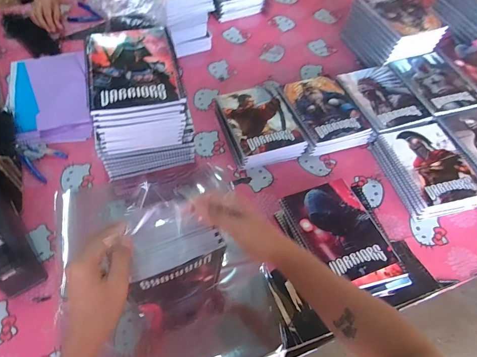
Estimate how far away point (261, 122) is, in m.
0.739
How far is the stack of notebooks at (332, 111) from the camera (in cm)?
78.5
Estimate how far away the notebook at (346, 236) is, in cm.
61.1
